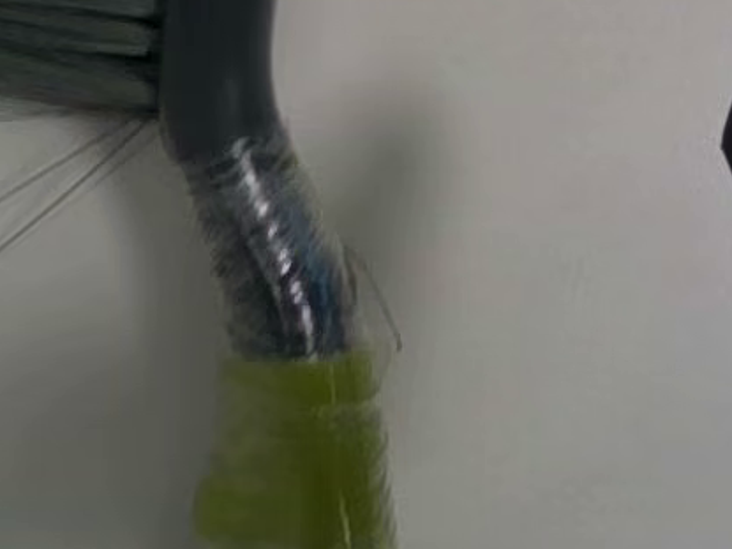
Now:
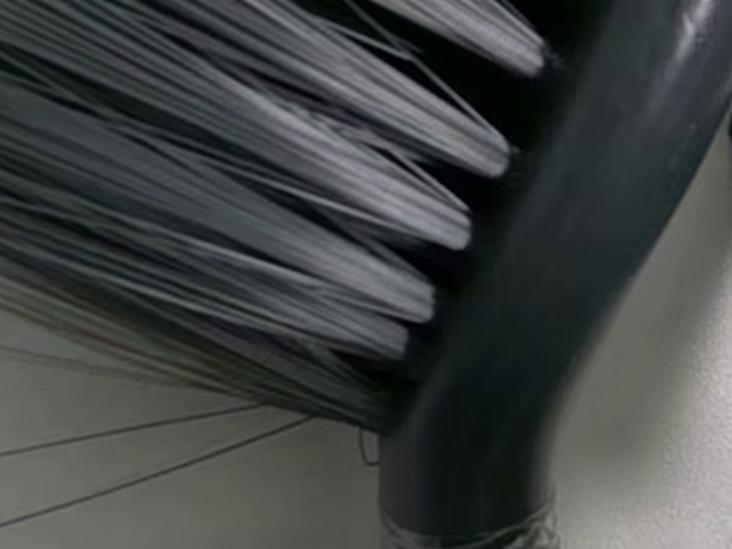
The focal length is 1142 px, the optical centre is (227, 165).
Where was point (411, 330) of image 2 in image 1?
[144, 24]
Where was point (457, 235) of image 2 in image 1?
out of view
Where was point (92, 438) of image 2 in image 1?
out of view
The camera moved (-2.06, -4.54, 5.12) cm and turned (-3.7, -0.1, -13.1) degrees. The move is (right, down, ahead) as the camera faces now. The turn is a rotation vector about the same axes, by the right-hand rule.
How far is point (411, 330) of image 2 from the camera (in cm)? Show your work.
Match in image 1: (144, 24)
Lens distortion: small
Without the rotation = (144, 24) rotated by (3.7, 0.1, 13.1) degrees = (188, -66)
Shift in y = -66 - 330 = -396 px
Pixels from centre = -66 - 165 = -231 px
Depth = (focal length * move down - pixels from centre * move ahead) / shift = (1142 * (-4.54) - (-231) * 5.12) / (-396) = (-5184.68 - (-1182.72)) / (-396) = -4001.96 / (-396) = 10.1 cm
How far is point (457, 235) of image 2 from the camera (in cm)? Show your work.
Match in image 1: out of view, so can't triangulate
Estimated depth ~ 9.0 cm
